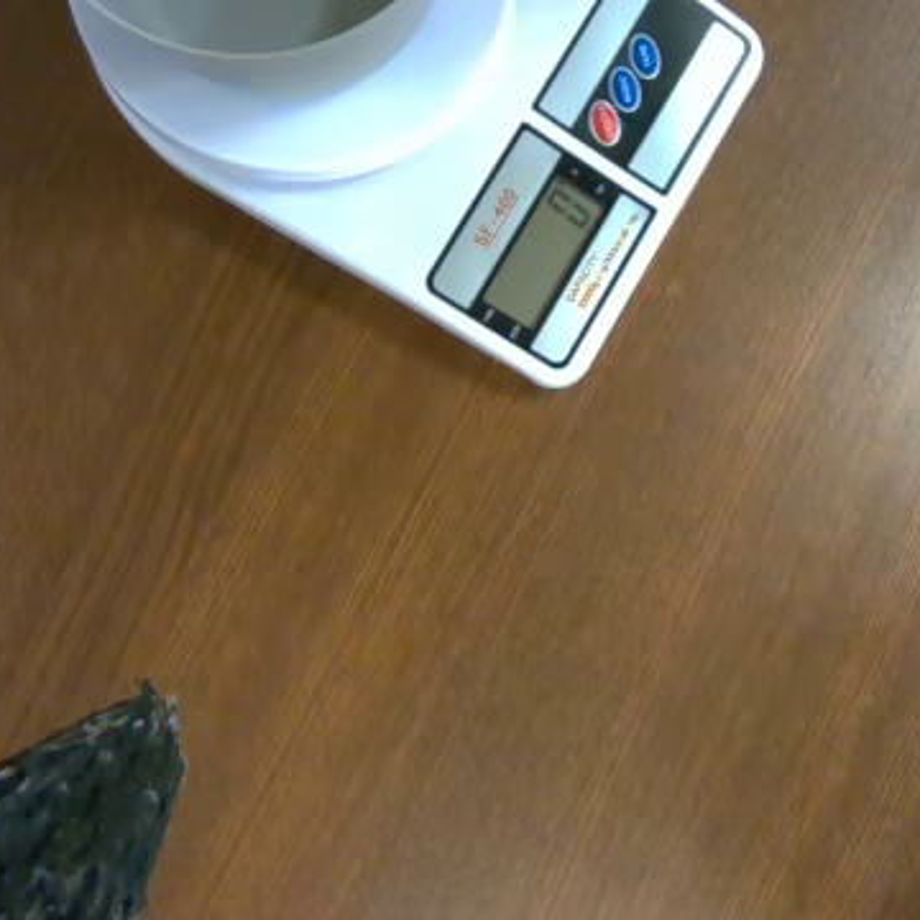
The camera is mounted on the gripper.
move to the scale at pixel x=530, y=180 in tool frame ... left by 0.7 inches, then up by 1.3 inches, then forward by 9.0 inches
